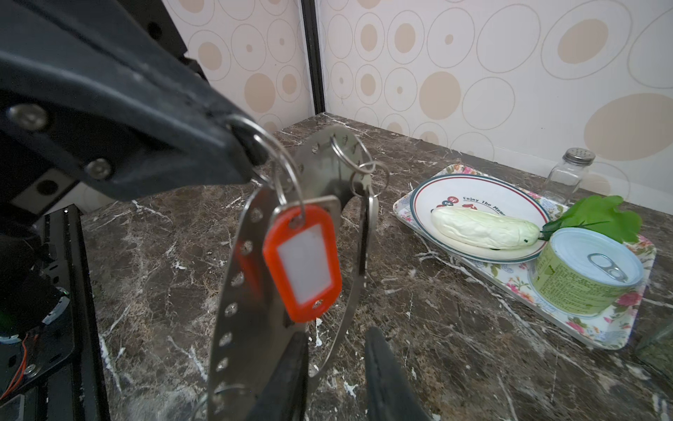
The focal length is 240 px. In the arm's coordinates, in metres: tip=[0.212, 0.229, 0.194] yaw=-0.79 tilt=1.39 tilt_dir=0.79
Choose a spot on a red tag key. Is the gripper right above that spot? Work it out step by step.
Red tag key: pixel (305, 263)
Going straight down, the gripper lands at: (337, 343)
Offset right in the picture ≈ -0.006 m
Offset up in the picture ≈ -0.001 m
Picture right, in the arm's axes = (cos(yaw), sin(yaw)) = (cos(-0.79), sin(-0.79)) = (0.704, -0.710)
Picture up, in the arm's axes = (-sin(yaw), cos(yaw)) = (0.710, 0.704)
Move = offset right × picture right + offset up × picture up = -0.006 × (0.704, -0.710) + (-0.001) × (0.710, 0.704) = (-0.005, 0.004) m
Goal = tip + move = (0.212, 0.229) + (-0.005, 0.004) = (0.207, 0.233) m
Distance to move = √((-0.005)² + 0.004²) = 0.006 m
Lined up (within 0.02 m)? 0.006 < 0.02, so yes
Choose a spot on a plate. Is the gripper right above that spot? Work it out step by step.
Plate: pixel (473, 190)
Going straight down, the gripper lands at: (337, 343)
Offset right in the picture ≈ 0.238 m
Offset up in the picture ≈ 0.319 m
Picture right, in the arm's axes = (cos(yaw), sin(yaw)) = (cos(-0.79), sin(-0.79)) = (0.704, -0.710)
Picture up, in the arm's axes = (-sin(yaw), cos(yaw)) = (0.710, 0.704)
Move = offset right × picture right + offset up × picture up = 0.238 × (0.704, -0.710) + 0.319 × (0.710, 0.704) = (0.394, 0.056) m
Goal = tip + move = (0.212, 0.229) + (0.394, 0.056) = (0.606, 0.285) m
Distance to move = √(0.394² + 0.056²) = 0.398 m
Lined up (within 0.02 m)? 0.398 ≥ 0.02, so no
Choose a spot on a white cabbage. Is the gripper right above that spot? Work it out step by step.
White cabbage: pixel (484, 227)
Going straight down, the gripper lands at: (337, 343)
Offset right in the picture ≈ 0.189 m
Offset up in the picture ≈ 0.194 m
Picture right, in the arm's axes = (cos(yaw), sin(yaw)) = (cos(-0.79), sin(-0.79)) = (0.704, -0.710)
Picture up, in the arm's axes = (-sin(yaw), cos(yaw)) = (0.710, 0.704)
Move = offset right × picture right + offset up × picture up = 0.189 × (0.704, -0.710) + 0.194 × (0.710, 0.704) = (0.271, 0.002) m
Goal = tip + move = (0.212, 0.229) + (0.271, 0.002) = (0.483, 0.231) m
Distance to move = √(0.271² + 0.002²) = 0.271 m
Lined up (within 0.02 m)? 0.271 ≥ 0.02, so no
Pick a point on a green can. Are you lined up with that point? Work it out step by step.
Green can: pixel (589, 269)
Going straight down, the gripper lands at: (337, 343)
Offset right in the picture ≈ 0.255 m
Offset up in the picture ≈ 0.115 m
Picture right, in the arm's axes = (cos(yaw), sin(yaw)) = (cos(-0.79), sin(-0.79)) = (0.704, -0.710)
Picture up, in the arm's axes = (-sin(yaw), cos(yaw)) = (0.710, 0.704)
Move = offset right × picture right + offset up × picture up = 0.255 × (0.704, -0.710) + 0.115 × (0.710, 0.704) = (0.261, -0.100) m
Goal = tip + move = (0.212, 0.229) + (0.261, -0.100) = (0.473, 0.129) m
Distance to move = √(0.261² + (-0.100)²) = 0.280 m
Lined up (within 0.02 m)? 0.280 ≥ 0.02, so no
